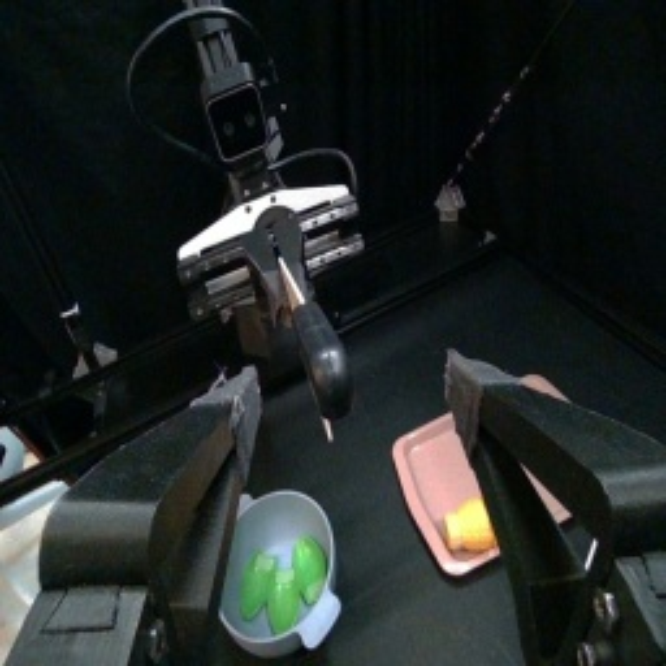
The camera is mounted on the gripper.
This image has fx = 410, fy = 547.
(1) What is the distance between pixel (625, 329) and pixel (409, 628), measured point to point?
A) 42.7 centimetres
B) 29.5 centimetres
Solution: A) 42.7 centimetres
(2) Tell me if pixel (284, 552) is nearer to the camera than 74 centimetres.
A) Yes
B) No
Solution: A) Yes
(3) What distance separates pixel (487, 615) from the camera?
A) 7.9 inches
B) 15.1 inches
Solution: B) 15.1 inches
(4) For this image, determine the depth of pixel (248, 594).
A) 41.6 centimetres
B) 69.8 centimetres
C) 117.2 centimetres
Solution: A) 41.6 centimetres
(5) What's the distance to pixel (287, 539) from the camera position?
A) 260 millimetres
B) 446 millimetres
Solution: B) 446 millimetres
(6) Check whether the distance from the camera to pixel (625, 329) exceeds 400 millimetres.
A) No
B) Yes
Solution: B) Yes
